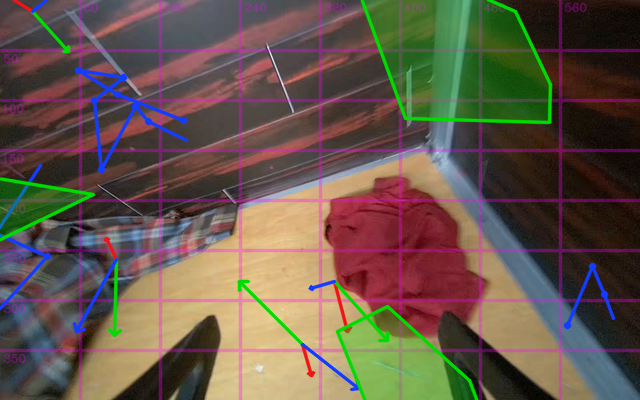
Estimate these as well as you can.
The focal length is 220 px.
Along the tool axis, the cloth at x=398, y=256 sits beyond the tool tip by 17 cm.
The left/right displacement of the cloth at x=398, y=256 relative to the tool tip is 11 cm to the right.
